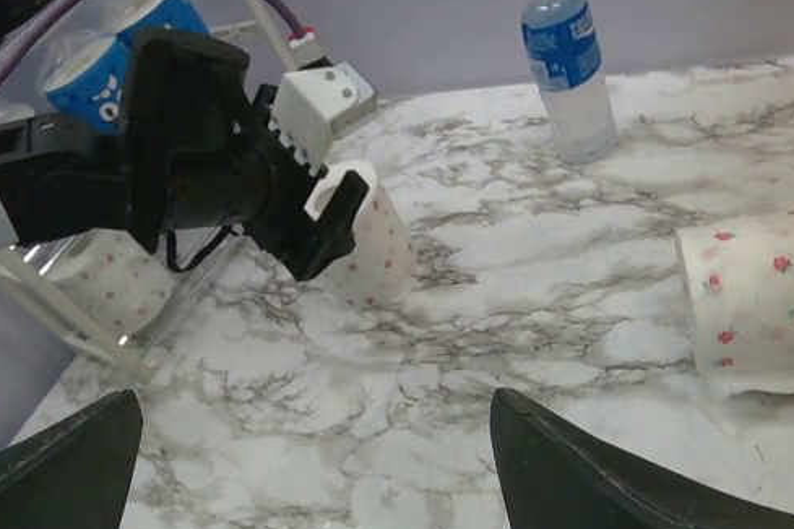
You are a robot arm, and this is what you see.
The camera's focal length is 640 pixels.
### What distance along the pointing axis separates the jaws from the white red-dotted paper towel roll seen at (767,278) in cm? Roughly is fine. Reply in plain English.
19 cm along the approach axis.

### Find the left/right offset of the white red-dotted paper towel roll seen at (767,278) relative to the tips of the gripper. I need it in cm. Roughly is fine. Reply in plain English.
28 cm to the right to line up with the white red-dotted paper towel roll seen at (767,278).

